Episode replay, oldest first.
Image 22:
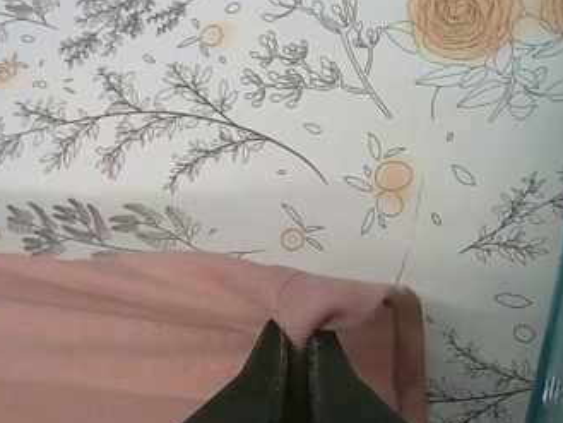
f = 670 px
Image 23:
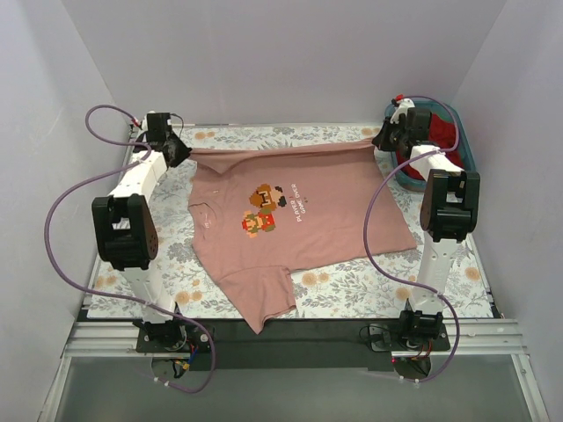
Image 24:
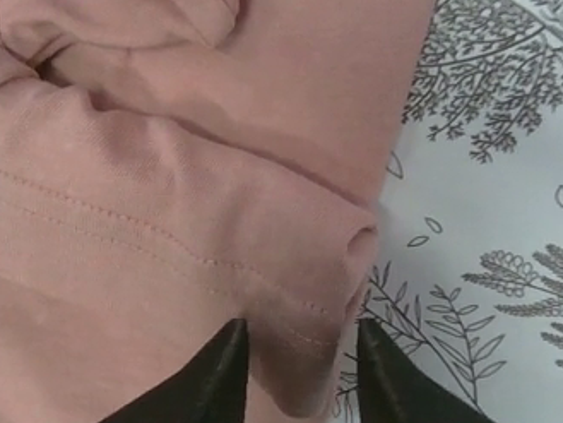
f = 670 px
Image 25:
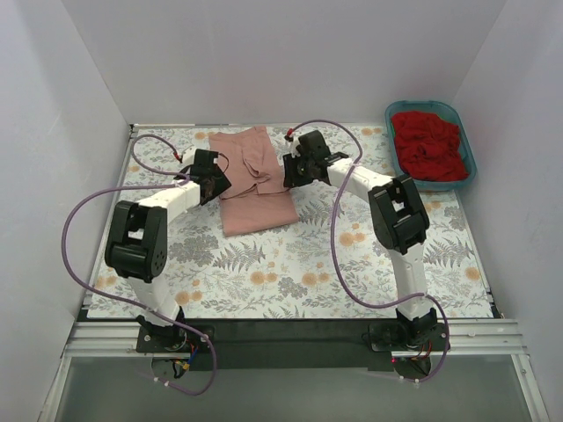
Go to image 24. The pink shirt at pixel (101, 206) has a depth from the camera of 0.155 m.
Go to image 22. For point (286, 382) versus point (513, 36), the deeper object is point (513, 36).
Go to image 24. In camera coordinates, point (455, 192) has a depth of 0.157 m.
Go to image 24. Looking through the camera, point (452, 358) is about 0.161 m away.
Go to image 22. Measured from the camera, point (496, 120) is 0.231 m away.
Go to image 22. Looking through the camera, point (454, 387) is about 0.216 m away.
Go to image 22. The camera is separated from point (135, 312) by 0.217 m.
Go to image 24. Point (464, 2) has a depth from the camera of 0.153 m.
